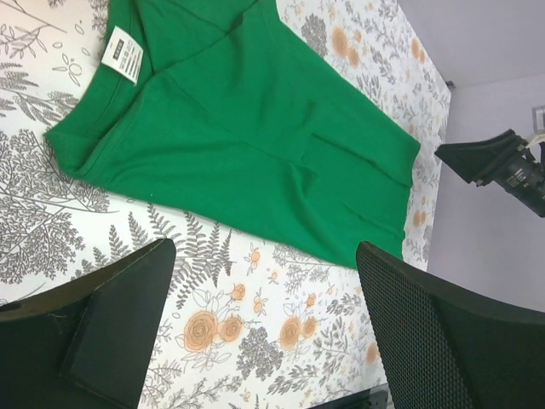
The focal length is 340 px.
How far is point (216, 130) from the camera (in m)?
0.322
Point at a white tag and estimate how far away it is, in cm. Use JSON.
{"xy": [123, 53], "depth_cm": 25.9}
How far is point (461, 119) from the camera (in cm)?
86.3
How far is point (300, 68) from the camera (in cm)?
40.7
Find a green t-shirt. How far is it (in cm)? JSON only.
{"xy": [237, 129], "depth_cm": 34.1}
